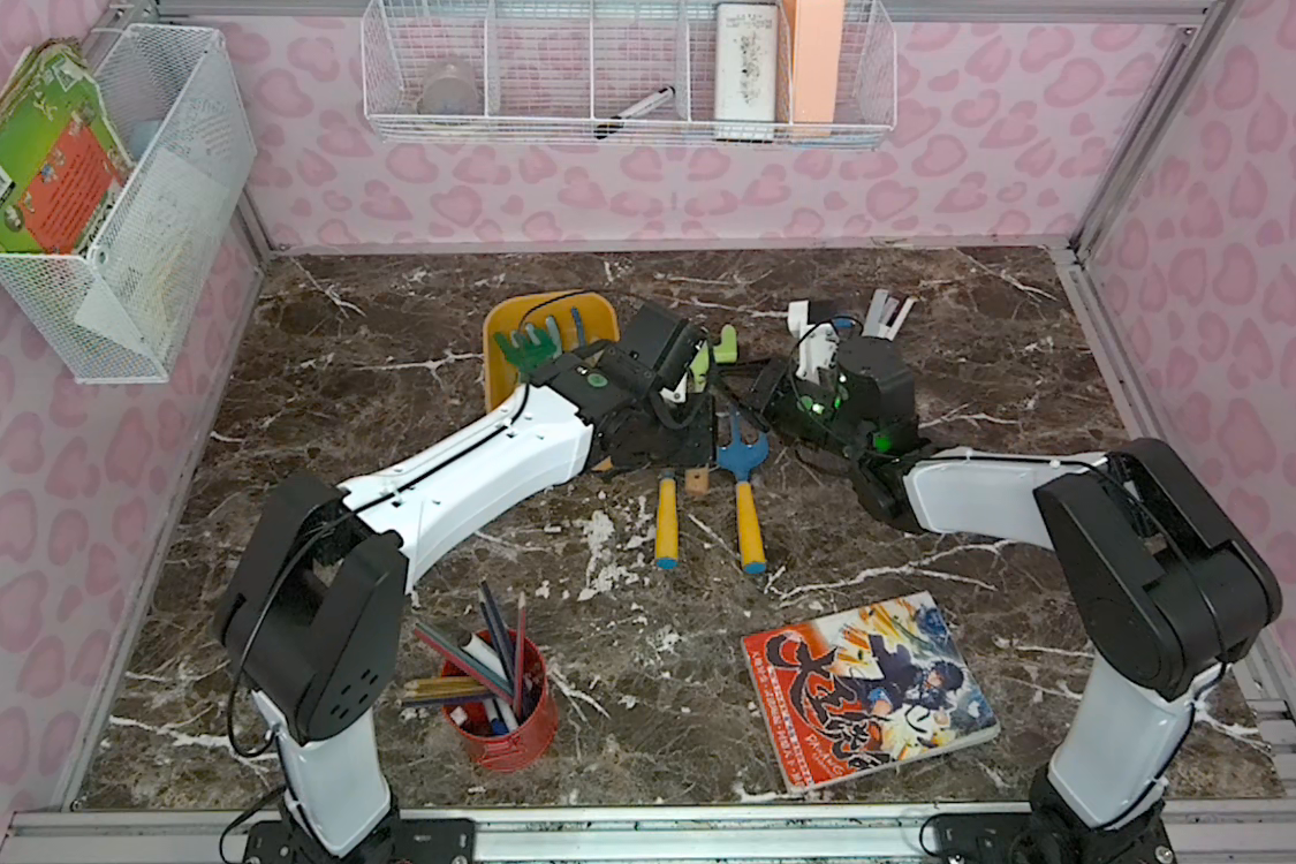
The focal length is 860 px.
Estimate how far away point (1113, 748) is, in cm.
58.6
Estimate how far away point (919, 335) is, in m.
1.136
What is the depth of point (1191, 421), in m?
1.071
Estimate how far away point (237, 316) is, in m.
1.218
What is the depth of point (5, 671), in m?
0.777
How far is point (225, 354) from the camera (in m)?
1.180
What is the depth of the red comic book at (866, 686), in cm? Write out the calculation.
Edges: (761, 716), (971, 655)
Real span: about 22.0 cm
Apparent span = sqrt((971 - 761)^2 + (716 - 655)^2) = 219 px
Depth = focal length * real span / apparent span = 860 * 22.0 / 219 = 86.4 cm
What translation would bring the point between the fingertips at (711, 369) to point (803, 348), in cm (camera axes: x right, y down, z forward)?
8.7, -2.4, -5.7
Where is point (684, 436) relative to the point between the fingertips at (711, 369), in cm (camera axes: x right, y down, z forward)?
-3.7, 5.3, -13.9
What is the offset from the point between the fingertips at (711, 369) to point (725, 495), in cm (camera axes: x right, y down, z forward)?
2.2, 14.8, 6.2
